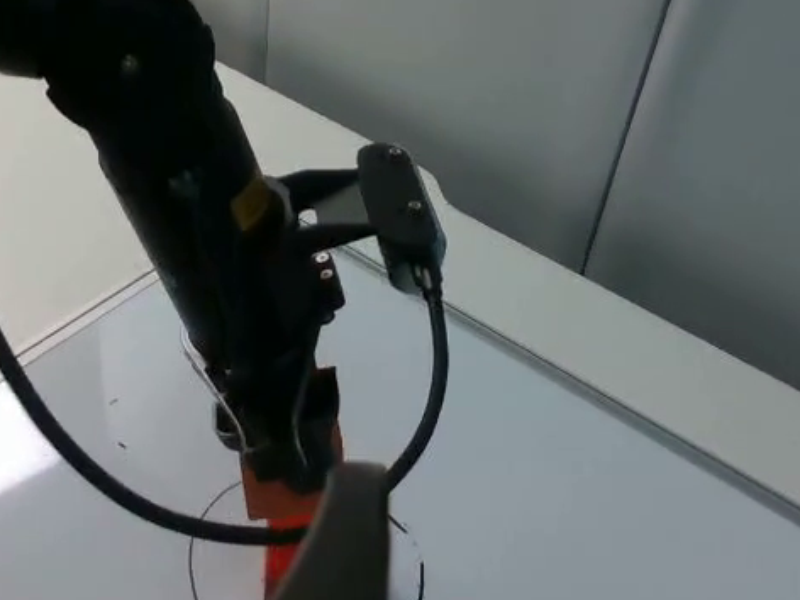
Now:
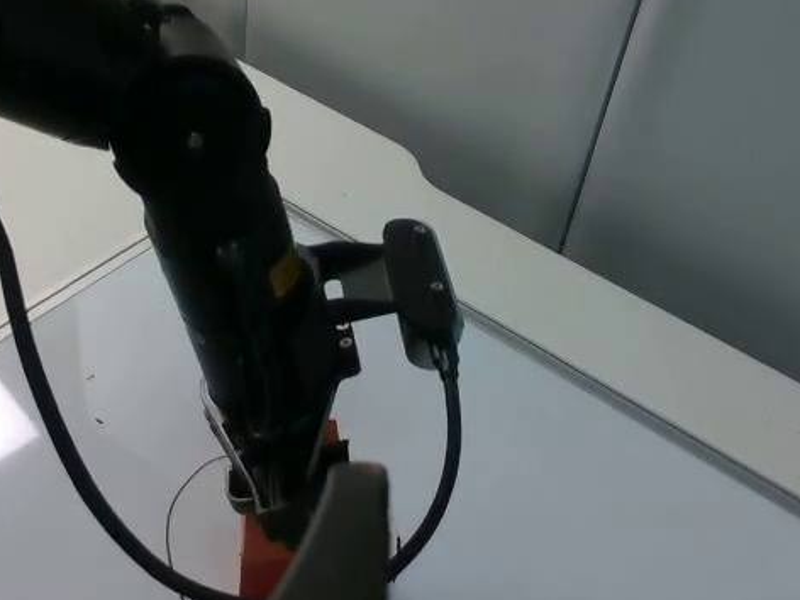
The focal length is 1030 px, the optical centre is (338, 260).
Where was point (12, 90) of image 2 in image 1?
moved
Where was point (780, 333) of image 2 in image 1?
out of view
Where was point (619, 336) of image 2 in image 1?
[642, 357]
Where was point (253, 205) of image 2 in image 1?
moved
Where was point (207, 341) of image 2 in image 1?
moved
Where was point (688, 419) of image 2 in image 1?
[713, 442]
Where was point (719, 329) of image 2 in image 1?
[744, 350]
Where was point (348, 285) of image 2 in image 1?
moved
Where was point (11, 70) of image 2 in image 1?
moved
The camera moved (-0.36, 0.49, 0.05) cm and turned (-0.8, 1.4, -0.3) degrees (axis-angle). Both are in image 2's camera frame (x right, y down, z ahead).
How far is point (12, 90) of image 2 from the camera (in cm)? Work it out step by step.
In image 1: it moved, so can't triangulate
Estimated depth ≈ 32.9 cm
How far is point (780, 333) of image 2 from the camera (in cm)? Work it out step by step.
In image 1: out of view, so can't triangulate
Estimated depth ≈ 81.0 cm
